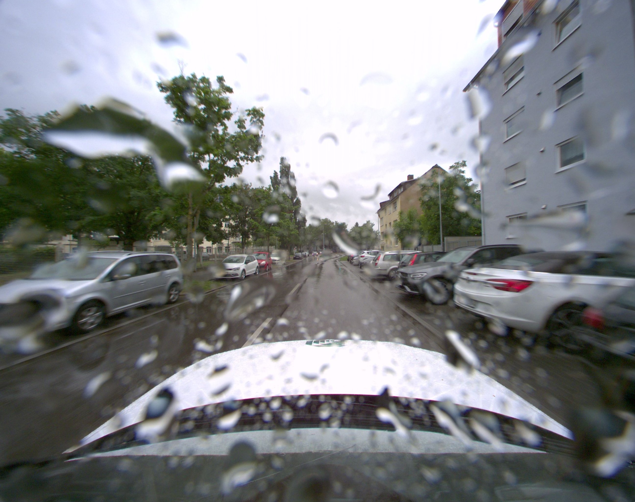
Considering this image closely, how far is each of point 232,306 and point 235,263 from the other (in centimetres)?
244

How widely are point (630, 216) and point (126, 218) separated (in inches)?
1042

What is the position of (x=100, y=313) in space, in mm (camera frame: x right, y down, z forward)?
(-4771, 1364, 5122)

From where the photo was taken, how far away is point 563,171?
1042 centimetres

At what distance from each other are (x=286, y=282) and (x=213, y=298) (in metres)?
4.23

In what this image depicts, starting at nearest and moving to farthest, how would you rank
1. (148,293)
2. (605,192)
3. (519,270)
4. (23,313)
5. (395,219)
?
(519,270) < (23,313) < (148,293) < (605,192) < (395,219)

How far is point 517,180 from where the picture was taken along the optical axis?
13.0 m

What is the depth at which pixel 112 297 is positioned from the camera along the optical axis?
5.40 meters

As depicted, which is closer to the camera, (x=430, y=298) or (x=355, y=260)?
(x=430, y=298)

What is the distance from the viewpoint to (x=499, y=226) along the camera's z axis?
47.1 feet

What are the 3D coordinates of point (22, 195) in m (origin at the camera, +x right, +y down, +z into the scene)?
(-15.81, -2.81, 12.52)

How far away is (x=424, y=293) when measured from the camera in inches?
264

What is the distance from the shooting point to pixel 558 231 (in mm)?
10733

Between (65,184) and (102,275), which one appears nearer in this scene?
(102,275)

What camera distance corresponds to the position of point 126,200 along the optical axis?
1267cm

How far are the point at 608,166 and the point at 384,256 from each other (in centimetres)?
875

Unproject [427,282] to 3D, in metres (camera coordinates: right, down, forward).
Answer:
(2.68, 0.83, 6.05)

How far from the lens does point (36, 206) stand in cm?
1410

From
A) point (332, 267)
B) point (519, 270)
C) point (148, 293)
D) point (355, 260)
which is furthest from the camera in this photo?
point (355, 260)

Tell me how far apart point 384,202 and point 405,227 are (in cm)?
1840

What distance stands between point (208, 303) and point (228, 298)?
1048 mm

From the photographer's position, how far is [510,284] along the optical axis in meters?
3.73
